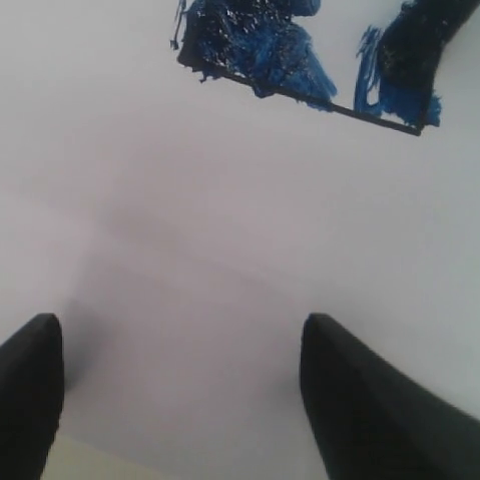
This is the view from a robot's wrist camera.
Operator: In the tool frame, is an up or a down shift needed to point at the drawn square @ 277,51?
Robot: up
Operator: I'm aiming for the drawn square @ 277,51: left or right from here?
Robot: right
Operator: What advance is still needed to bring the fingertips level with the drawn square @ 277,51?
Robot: 0.074 meters
